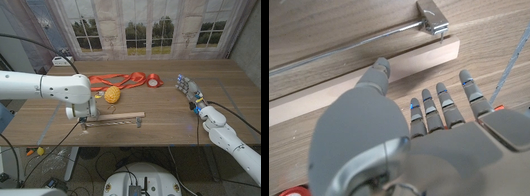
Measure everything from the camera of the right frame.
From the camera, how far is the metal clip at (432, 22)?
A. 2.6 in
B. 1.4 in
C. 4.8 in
C
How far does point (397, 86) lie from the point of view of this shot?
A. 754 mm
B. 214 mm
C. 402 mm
B
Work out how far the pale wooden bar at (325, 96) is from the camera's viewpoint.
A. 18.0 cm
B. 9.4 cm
A
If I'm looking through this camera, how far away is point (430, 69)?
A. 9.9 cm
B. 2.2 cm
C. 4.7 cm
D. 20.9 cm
D
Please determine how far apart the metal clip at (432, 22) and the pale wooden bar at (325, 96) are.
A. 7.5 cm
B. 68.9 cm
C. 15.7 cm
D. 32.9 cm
C
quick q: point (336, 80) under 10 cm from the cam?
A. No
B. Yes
A
